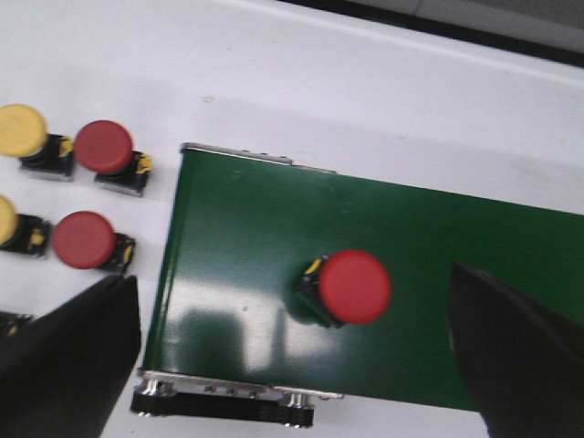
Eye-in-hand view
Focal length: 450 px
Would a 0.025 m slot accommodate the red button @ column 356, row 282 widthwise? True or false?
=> False.
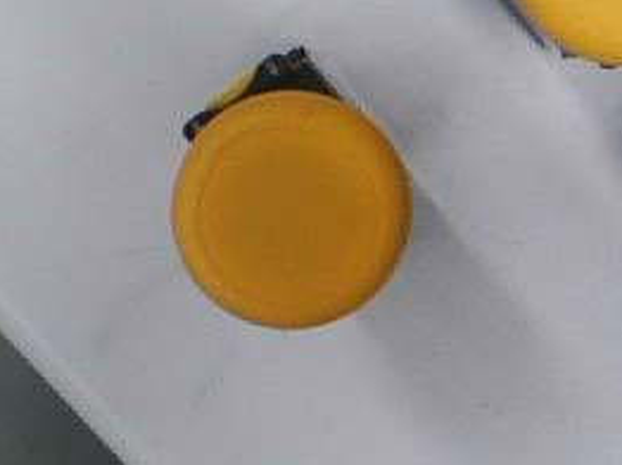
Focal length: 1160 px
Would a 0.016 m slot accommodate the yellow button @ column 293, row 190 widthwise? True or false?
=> False.
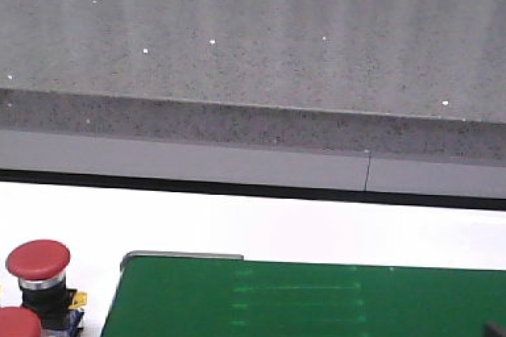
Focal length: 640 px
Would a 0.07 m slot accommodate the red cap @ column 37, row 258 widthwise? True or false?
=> True.
